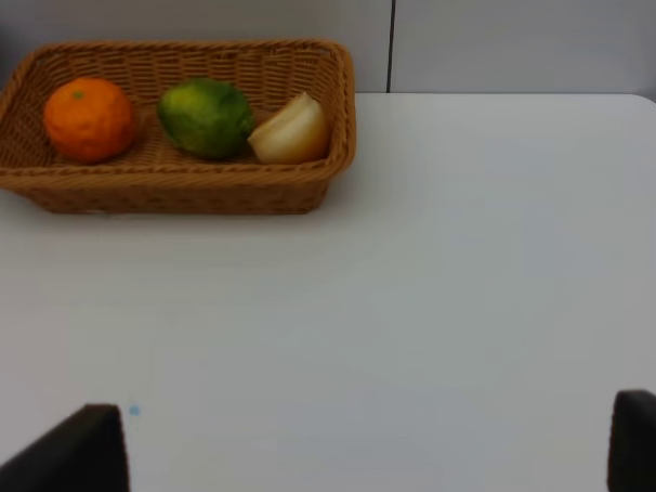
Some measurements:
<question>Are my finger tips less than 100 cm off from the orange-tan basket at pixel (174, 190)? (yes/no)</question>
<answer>yes</answer>
